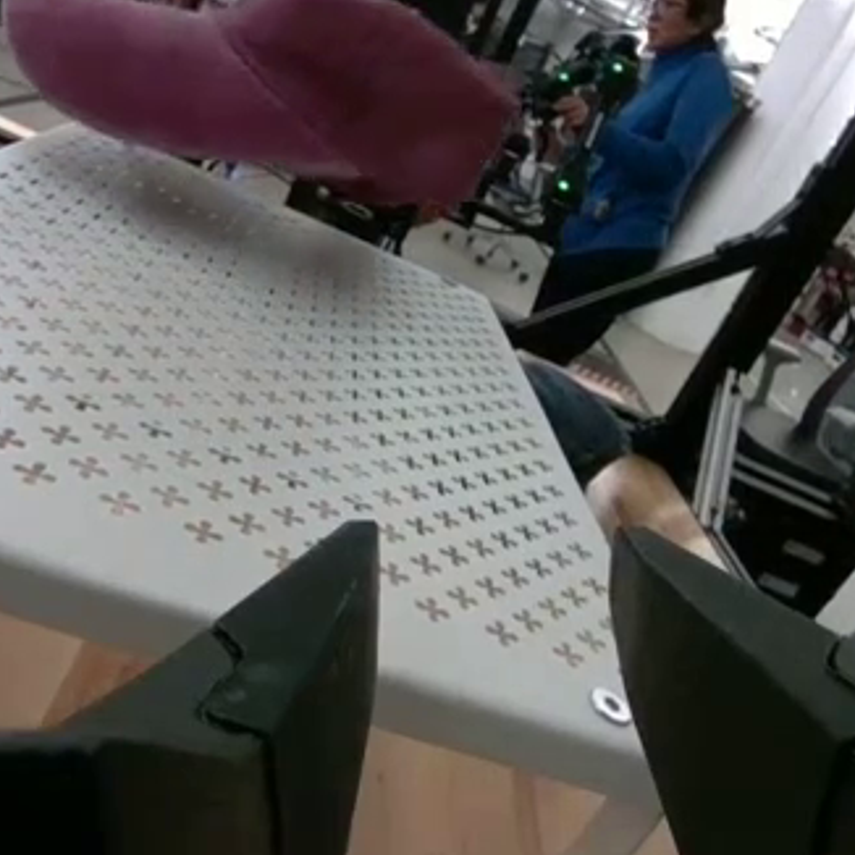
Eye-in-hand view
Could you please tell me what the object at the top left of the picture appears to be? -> It appears to be a pinkish-red fabric cap.
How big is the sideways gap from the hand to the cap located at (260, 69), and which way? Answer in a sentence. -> The left-right offset of the cap located at (260, 69) with respect to the end effector is 0.070 m to the left.
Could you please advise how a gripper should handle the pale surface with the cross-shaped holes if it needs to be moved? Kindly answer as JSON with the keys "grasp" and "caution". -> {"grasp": "Hold it firmly by its solid outer edge", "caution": "Clear anything resting on it first and move it slowly, keeping it level"}
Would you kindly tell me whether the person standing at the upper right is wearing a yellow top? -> No, it is blue.
